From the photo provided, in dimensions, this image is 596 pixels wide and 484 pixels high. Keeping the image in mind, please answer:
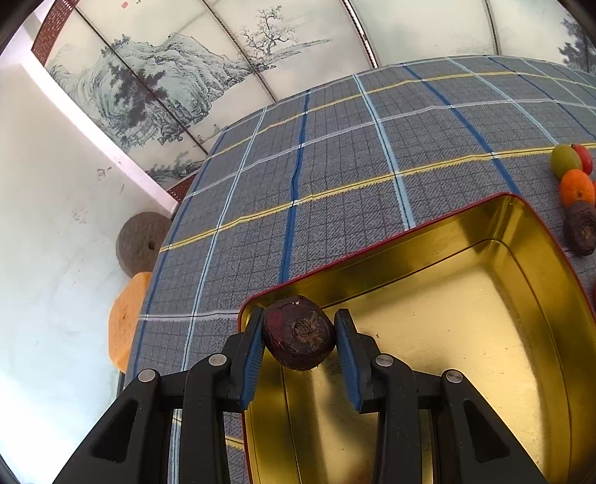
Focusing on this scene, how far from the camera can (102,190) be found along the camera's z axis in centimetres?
109.0

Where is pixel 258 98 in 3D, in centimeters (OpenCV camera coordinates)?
(-17.9, -65.2, 93.3)

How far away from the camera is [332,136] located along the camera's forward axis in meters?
0.281

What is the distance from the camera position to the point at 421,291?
0.133m

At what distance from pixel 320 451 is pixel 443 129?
0.305m

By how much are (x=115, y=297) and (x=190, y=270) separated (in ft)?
4.266

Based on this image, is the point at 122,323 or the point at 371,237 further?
the point at 122,323

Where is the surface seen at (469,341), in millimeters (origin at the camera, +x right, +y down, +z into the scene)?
(98, 56, 103)

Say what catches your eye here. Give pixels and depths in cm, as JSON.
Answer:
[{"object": "dark purple-brown passion fruit", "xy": [299, 332], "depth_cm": 10.1}, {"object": "round stone", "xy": [141, 242], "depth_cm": 123.6}, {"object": "gold tin box", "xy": [493, 300], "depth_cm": 10.6}, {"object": "orange stool", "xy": [125, 323], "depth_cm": 58.1}]

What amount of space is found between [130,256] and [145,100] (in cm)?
88.5

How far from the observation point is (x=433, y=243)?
0.382ft

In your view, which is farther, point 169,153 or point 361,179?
point 169,153

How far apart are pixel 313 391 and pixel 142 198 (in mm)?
1680

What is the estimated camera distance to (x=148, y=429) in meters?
0.040

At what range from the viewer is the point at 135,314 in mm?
574

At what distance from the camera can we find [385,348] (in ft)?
0.412

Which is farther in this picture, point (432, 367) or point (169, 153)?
point (169, 153)

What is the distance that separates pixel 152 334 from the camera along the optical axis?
0.773 ft
